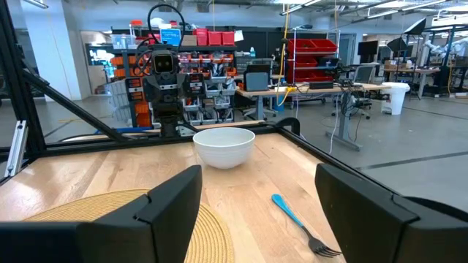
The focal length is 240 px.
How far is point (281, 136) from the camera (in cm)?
78.7
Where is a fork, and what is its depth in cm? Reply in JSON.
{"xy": [319, 248], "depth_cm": 31.5}
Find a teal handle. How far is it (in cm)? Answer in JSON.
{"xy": [276, 198], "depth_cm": 43.2}
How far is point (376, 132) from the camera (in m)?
3.385
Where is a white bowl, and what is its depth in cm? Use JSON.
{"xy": [218, 157], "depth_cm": 52.0}
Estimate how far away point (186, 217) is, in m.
0.084
